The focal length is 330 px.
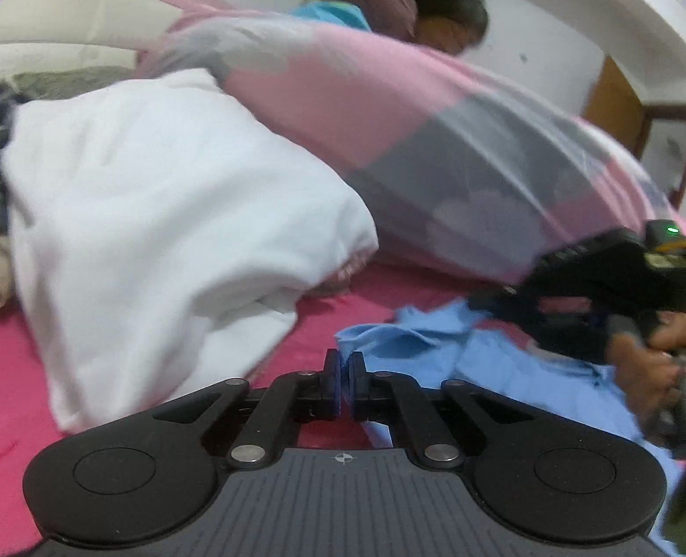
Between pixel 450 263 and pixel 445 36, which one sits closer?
pixel 450 263

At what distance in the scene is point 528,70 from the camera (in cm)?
168.3

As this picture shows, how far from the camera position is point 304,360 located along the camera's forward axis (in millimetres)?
229

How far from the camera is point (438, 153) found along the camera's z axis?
27.3cm

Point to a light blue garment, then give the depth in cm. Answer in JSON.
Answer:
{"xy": [488, 361], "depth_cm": 30.1}

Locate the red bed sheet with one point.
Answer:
(20, 366)

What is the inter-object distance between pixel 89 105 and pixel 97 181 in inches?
4.55

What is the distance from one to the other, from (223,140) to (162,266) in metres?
0.12

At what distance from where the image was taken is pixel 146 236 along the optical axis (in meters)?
0.13

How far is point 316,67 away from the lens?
0.865 feet

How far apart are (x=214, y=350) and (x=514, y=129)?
0.30 m

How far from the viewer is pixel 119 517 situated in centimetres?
3.6

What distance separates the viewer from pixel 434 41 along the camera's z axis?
1.942 feet

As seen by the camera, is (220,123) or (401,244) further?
(401,244)

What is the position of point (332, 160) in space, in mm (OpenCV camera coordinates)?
(-10, -115, 305)

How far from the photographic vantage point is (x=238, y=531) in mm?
40

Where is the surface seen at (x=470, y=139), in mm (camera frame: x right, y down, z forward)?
(115, -125, 260)

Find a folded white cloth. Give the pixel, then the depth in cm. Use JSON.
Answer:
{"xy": [168, 212], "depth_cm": 14.2}

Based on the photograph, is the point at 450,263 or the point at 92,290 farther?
the point at 450,263

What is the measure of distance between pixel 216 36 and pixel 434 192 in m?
0.30
